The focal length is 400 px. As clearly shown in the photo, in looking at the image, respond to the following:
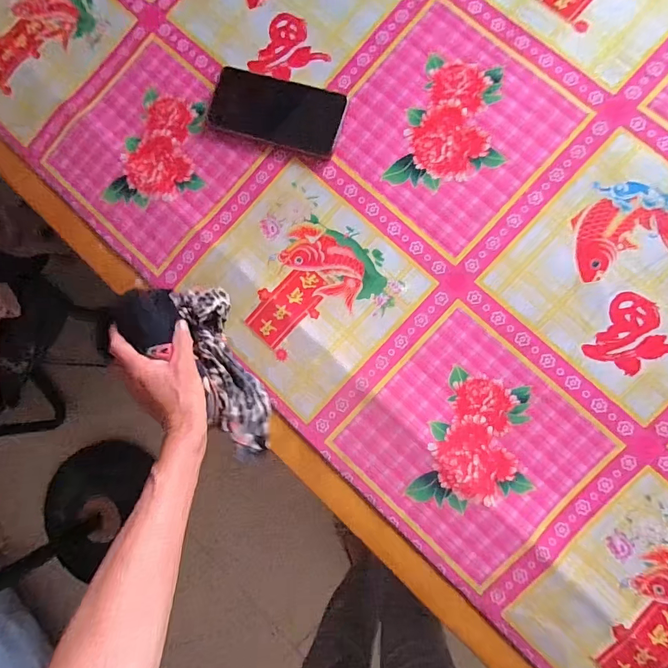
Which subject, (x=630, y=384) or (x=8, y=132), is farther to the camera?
(x=8, y=132)

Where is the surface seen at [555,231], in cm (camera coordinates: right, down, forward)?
(24.0, -11.1, 43.4)

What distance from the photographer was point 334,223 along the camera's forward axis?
1.571ft

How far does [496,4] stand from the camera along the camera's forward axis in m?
0.459

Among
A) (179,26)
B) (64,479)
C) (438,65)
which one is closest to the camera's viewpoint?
(438,65)

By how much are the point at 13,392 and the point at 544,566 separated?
3.179 feet

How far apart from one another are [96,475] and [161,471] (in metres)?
1.117

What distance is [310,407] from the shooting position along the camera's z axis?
0.466 meters

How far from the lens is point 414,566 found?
44.5 centimetres

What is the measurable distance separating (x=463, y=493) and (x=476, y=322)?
188mm

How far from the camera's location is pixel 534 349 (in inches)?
17.35

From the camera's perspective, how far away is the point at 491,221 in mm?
452

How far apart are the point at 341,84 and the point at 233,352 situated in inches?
13.55

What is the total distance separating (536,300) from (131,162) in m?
0.517

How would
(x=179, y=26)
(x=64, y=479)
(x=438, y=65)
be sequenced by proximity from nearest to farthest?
(x=438, y=65) < (x=179, y=26) < (x=64, y=479)

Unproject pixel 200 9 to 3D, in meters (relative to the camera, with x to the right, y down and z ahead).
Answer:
(-0.170, -0.413, 0.510)

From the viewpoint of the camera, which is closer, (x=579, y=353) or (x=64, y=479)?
(x=579, y=353)

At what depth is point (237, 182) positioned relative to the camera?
49.3 centimetres

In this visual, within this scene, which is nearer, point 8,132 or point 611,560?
point 611,560

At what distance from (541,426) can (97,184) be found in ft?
1.999

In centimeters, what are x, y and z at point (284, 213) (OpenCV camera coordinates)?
(-6.1, -14.6, 48.6)

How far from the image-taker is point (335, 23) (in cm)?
48.1

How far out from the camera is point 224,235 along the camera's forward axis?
0.489 meters
